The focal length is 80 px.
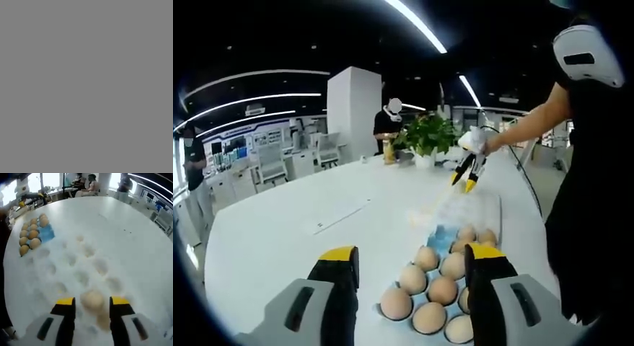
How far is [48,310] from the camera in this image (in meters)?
0.118

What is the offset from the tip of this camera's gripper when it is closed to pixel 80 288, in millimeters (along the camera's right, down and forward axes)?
(-33, -2, 18)

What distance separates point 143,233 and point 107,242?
10.09 inches

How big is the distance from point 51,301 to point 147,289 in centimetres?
25.0

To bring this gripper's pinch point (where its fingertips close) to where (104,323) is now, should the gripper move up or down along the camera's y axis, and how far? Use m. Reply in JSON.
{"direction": "down", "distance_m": 0.070}

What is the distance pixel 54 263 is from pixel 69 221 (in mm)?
226

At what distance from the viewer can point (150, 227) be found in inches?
14.44

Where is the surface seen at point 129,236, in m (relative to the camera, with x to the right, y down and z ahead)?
(0.177, -0.097, 0.269)

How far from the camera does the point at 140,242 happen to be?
0.843 ft

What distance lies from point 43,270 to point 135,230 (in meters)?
0.418

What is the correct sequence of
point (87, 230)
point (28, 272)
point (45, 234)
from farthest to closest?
point (87, 230) → point (45, 234) → point (28, 272)

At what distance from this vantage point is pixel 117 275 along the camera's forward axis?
0.582 ft

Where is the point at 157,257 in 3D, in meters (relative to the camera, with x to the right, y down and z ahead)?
(0.306, -0.012, 0.223)

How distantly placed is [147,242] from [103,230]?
22.6 cm

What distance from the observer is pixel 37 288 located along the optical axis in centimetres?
13.4

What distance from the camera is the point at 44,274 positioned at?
0.492 feet

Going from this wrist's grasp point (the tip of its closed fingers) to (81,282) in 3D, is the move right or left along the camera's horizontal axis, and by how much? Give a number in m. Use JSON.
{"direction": "left", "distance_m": 0.031}

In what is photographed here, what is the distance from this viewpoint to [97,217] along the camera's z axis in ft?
1.087

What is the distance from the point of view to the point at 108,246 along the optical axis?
229 millimetres

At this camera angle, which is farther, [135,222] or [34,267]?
[135,222]

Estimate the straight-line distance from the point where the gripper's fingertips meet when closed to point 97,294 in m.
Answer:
0.019

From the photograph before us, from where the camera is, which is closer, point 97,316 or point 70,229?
point 97,316

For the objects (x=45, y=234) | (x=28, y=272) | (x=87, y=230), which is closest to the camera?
(x=28, y=272)

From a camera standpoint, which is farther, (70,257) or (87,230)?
(87,230)

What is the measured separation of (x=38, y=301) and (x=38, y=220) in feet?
1.086

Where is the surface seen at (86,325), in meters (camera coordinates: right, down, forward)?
(-0.003, 0.136, 0.111)

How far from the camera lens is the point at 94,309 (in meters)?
0.124
